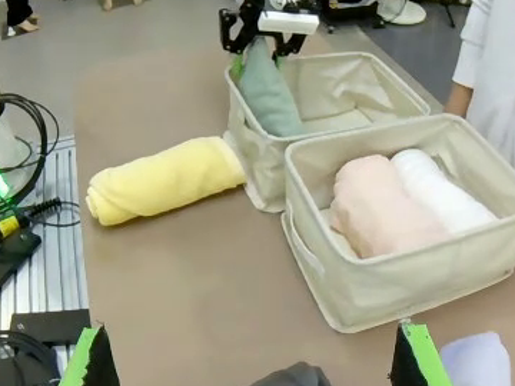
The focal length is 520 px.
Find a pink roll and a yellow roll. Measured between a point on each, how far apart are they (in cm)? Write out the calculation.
Pink roll: pixel (381, 222), depth ≈ 64.4 cm
Yellow roll: pixel (159, 183), depth ≈ 73.2 cm
Difference across the image ≈ 30.1 cm
Depth difference = 73.2 - 64.4 = 8.8 cm
Distance = √(difference across the image² + depth difference²) = √(30.1² + 8.8²) = 31.4 cm
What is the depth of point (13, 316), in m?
0.781
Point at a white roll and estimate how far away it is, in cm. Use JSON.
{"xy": [461, 212], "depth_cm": 64.7}
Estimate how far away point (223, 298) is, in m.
0.658
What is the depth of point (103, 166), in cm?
85.7
